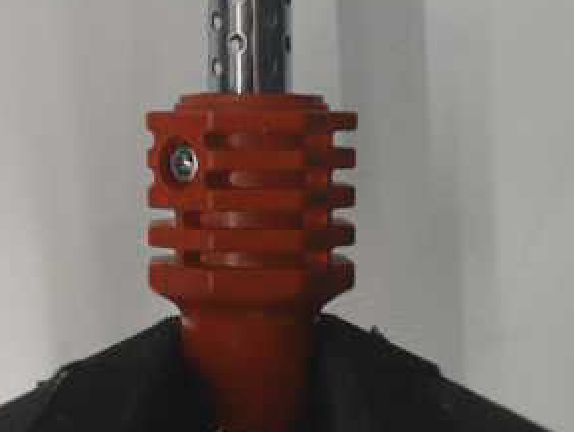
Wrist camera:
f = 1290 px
Q1. From this vantage point, how far off is the surface at (569, 383)? (in centimeters) Number only.
A1. 21.2

Q2. Find the soldering iron. Give the pixel, then the depth in centimeters.
A2. (250, 226), 14.6 cm

